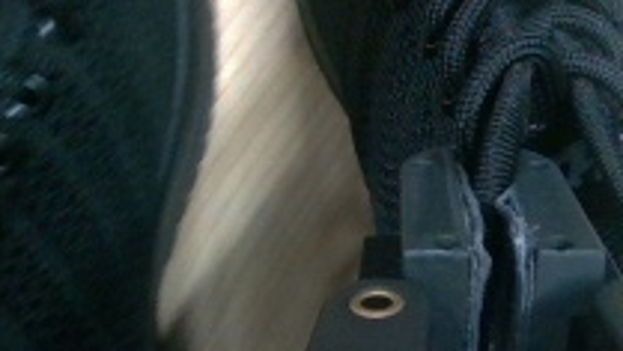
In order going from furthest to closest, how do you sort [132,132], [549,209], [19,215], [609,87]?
[132,132] > [19,215] > [609,87] > [549,209]

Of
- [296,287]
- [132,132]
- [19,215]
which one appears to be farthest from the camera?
[296,287]

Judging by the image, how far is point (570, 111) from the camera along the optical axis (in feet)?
0.36

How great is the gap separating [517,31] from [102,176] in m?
0.09

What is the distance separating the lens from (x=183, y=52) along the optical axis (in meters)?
0.18

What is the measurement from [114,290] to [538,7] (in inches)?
4.21

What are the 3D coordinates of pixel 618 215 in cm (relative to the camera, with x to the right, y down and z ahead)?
(4.9, 0.6, 9.7)

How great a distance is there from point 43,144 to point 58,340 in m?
0.04

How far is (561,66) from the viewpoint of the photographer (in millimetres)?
112

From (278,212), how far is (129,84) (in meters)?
0.07

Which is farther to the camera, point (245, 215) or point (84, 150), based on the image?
point (245, 215)

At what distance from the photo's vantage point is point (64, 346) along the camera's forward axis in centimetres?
13.1

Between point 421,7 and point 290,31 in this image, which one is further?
point 290,31

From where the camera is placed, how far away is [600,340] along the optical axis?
66 mm

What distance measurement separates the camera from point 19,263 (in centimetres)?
12.8

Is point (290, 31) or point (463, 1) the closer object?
point (463, 1)

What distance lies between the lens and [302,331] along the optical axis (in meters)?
0.20

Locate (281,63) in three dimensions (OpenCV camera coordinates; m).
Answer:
(-0.009, -0.036, 0.213)

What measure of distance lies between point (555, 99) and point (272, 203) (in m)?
0.11

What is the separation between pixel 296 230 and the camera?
20.5cm

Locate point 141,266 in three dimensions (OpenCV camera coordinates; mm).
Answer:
(-38, 21, 154)

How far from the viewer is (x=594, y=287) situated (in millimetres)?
76
